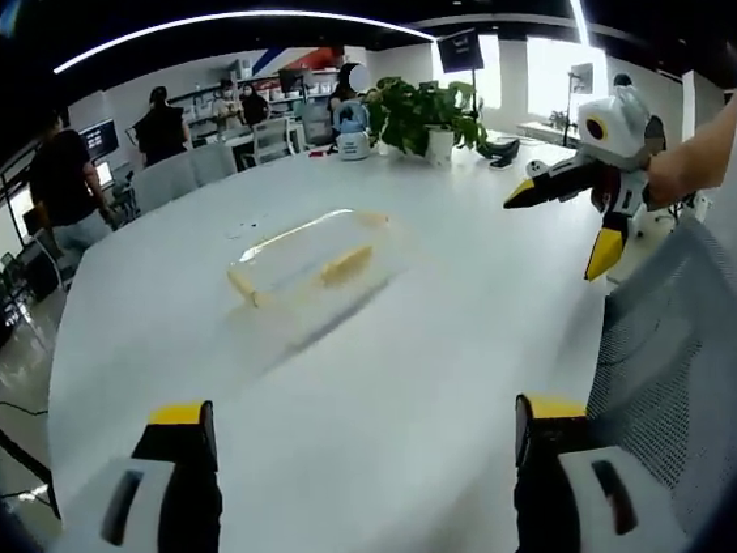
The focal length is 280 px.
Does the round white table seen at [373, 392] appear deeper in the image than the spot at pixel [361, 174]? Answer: No
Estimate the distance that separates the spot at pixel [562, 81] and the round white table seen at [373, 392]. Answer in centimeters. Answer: 591.6 centimetres
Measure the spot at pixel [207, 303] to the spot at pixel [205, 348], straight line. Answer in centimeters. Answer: 8.3 centimetres
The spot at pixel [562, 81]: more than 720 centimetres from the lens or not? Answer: No
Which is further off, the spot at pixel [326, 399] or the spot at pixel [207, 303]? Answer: The spot at pixel [207, 303]
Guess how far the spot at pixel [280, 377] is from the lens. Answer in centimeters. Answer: 23.6 centimetres
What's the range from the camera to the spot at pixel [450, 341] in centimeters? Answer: 25.7 centimetres
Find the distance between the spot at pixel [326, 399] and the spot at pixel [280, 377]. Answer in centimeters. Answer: 5.1 centimetres
